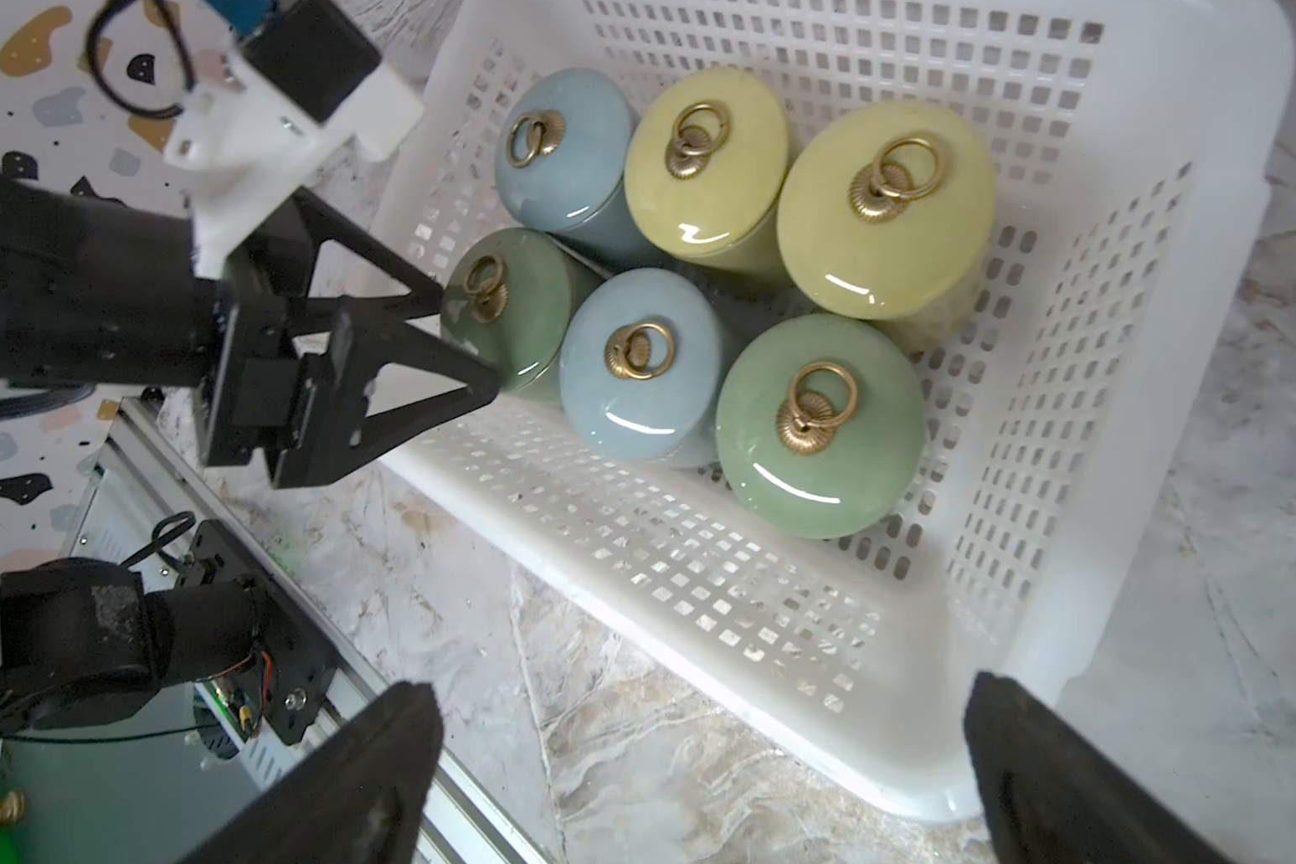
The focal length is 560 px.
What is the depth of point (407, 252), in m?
0.30
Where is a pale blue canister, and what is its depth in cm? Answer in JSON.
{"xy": [647, 350], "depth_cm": 23.6}
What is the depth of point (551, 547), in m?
0.23
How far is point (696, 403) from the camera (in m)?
0.23
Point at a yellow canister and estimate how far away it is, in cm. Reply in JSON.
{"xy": [887, 203], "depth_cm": 20.2}
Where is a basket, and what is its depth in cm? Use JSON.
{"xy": [1116, 64], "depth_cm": 19.9}
